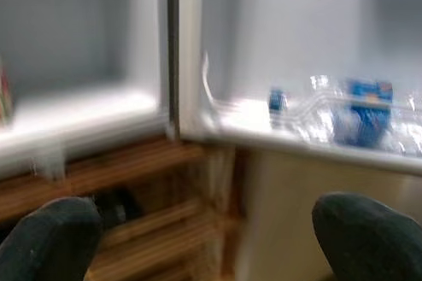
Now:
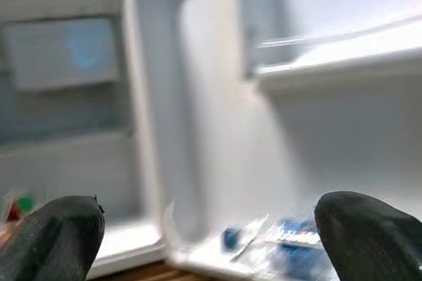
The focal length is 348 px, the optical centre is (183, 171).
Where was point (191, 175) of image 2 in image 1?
[231, 21]
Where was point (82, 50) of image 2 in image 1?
out of view
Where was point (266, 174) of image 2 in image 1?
[332, 25]
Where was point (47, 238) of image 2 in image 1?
on the gripper
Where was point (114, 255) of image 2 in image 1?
[108, 124]
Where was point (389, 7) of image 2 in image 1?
out of view
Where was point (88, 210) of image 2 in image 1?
on the gripper
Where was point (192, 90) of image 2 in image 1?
out of view
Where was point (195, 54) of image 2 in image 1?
out of view
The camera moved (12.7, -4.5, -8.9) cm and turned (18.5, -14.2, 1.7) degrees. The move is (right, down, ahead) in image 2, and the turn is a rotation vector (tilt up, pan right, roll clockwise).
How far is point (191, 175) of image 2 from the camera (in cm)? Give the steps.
In image 1: (231, 21)
Lens distortion: small
With the camera's turn undone = (231, 21) rotated by (-18.5, 14.2, -1.7) degrees = (314, 134)
Parallax in x = 314 - 191 = 123 px
Pixels from centre = 314 - 183 = 131 px
Depth = (focal length * move right - pixels from centre * move ahead) / parallax = (348 * 12.7 - 131 * (-8.9)) / 123 = (4419.6 - (-1165.9)) / 123 = 5585.5 / 123 = 45.4 cm
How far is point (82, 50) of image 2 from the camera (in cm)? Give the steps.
In image 1: out of view, so can't triangulate
Depth ≈ 59.2 cm
